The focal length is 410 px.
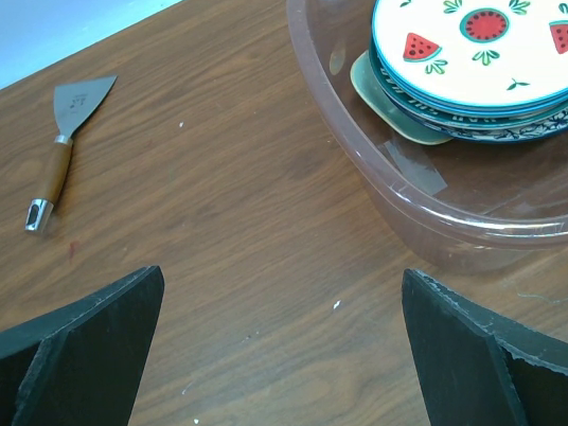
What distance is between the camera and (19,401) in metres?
0.075

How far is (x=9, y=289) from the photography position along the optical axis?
1.440 ft

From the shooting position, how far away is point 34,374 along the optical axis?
0.258 feet

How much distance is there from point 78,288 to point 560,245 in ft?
1.353

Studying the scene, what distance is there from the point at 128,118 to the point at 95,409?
1.486 feet

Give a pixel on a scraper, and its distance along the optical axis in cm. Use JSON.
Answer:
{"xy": [64, 149], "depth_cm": 48.4}

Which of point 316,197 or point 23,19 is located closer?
point 316,197

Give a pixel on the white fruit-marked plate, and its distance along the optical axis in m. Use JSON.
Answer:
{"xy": [498, 28], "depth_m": 0.349}

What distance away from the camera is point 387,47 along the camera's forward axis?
368 millimetres

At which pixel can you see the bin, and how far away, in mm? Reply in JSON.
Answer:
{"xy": [361, 164], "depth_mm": 231}

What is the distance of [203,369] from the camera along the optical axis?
359mm

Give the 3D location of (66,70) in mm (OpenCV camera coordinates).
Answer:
(-293, -192, 564)

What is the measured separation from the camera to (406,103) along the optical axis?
0.347 m

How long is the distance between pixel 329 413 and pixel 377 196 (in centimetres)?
19.2

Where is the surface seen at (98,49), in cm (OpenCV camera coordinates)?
(-25.3, -22.3, 56.8)

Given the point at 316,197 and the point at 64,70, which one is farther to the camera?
the point at 64,70

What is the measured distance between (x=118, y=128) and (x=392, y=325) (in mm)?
382

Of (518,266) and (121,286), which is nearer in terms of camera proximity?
(121,286)

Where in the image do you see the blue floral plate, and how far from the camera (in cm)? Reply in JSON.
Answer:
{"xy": [535, 128], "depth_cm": 32.4}

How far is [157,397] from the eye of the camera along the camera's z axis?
358 mm

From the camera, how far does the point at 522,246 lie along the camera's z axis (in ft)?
0.634
